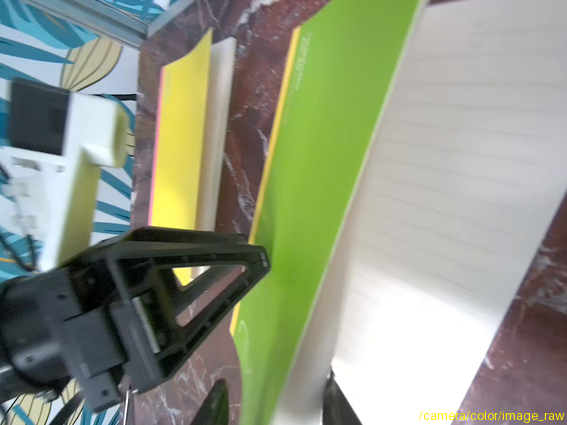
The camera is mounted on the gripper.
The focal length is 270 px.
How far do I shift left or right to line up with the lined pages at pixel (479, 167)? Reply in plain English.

Probably 8.3 cm right.

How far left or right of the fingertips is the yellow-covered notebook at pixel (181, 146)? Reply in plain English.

I'd say 9.8 cm left.

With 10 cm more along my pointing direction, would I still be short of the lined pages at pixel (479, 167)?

nope

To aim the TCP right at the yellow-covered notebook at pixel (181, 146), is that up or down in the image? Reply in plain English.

Up from the camera's view.

